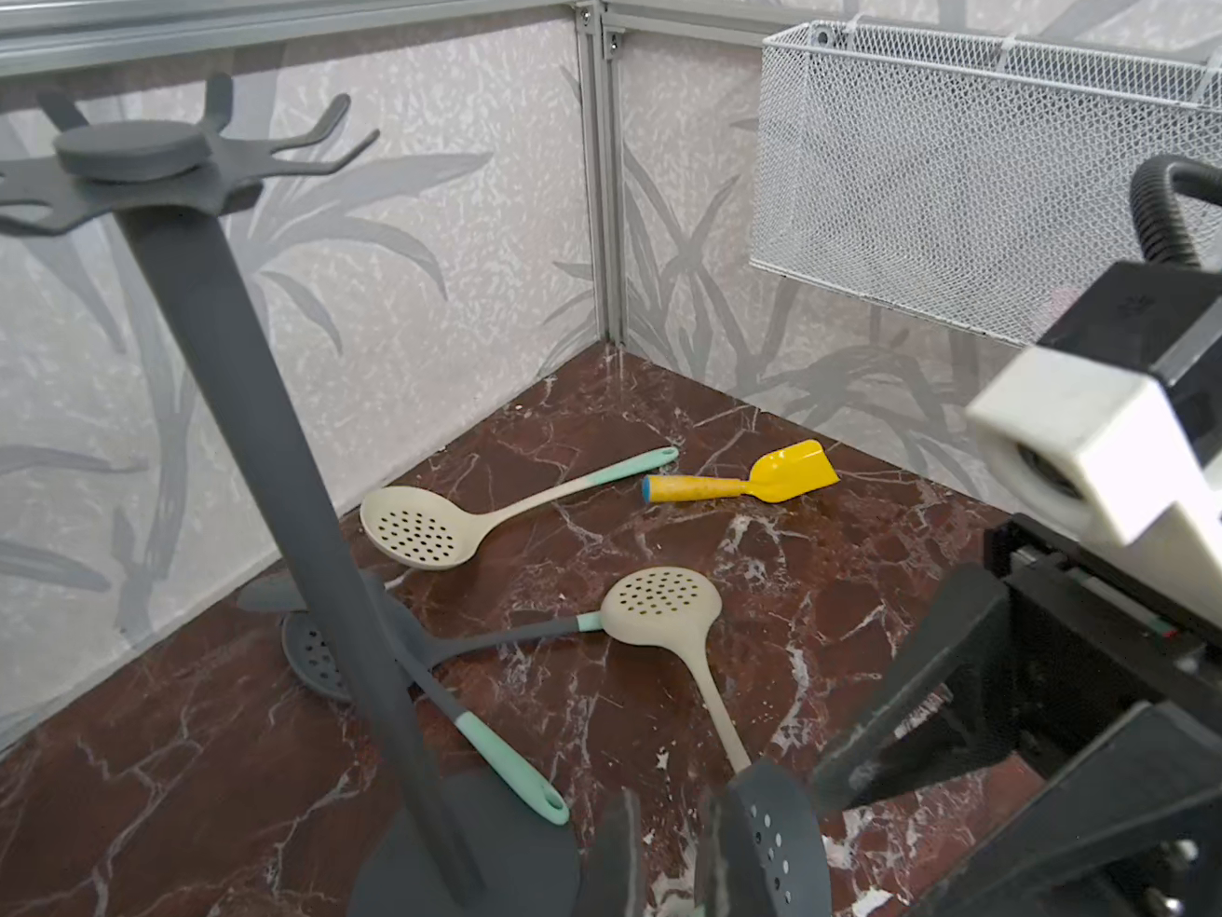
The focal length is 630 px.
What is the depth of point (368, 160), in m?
0.560
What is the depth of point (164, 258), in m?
0.146
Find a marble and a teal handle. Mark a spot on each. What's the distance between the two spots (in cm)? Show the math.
Marble: pixel (125, 883), depth ≈ 39.1 cm
Teal handle: pixel (535, 790), depth ≈ 42.1 cm
Gap in the image plane ≈ 25.2 cm
Depth gap = 42.1 − 39.1 = 3.0 cm
Distance = √(gap in the image plane² + depth gap²) = √(25.2² + 3.0²) = 25.4 cm
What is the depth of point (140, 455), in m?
0.491
